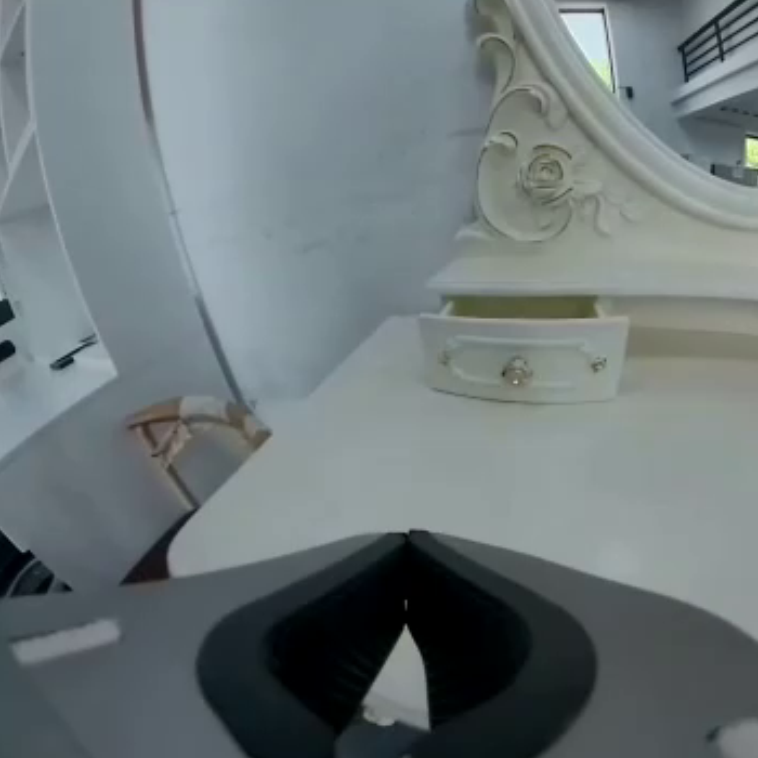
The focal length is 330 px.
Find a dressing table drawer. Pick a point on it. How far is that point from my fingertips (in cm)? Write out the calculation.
Where the fingertips would meet: at (391, 536), depth ≈ 10.7 cm
Dressing table drawer: at (514, 351), depth ≈ 26.9 cm
Ahead = object depth - fingertip depth = 26.9 - 10.7 = 16.2 cm
Right of the fingertips ≈ 9.3 cm
Down from the fingertips ≈ -7.9 cm
Straight-line distance = √(ahead² + right² + down²) = √(16.2² + 9.3² + (-7.9)²) = 20.3 cm
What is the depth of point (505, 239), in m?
0.39
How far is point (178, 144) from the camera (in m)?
0.52
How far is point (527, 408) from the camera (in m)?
0.28
